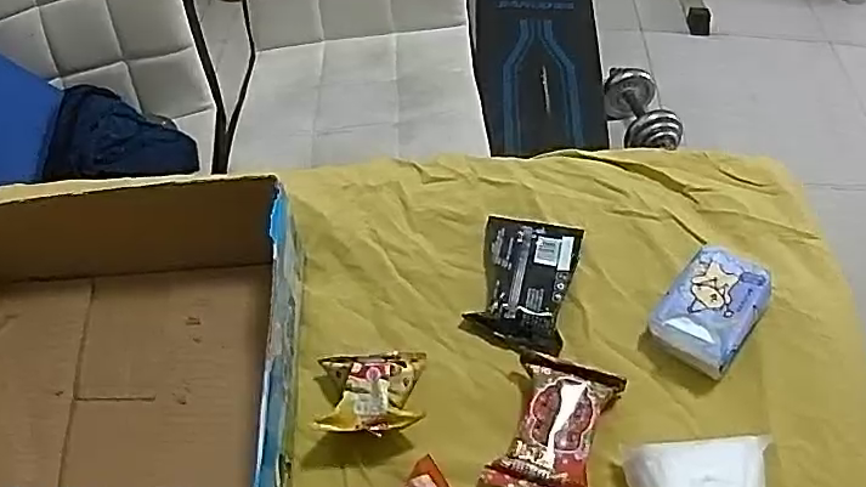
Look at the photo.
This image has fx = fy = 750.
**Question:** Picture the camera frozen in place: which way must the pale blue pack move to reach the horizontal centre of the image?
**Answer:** left

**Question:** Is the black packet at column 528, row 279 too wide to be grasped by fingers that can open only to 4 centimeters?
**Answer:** Yes

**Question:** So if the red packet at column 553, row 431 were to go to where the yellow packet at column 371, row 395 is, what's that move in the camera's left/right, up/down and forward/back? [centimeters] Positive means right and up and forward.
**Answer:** [-13.1, 2.6, -0.1]

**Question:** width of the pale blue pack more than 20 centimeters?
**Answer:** No

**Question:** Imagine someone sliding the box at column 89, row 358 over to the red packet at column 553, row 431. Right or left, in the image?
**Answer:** right

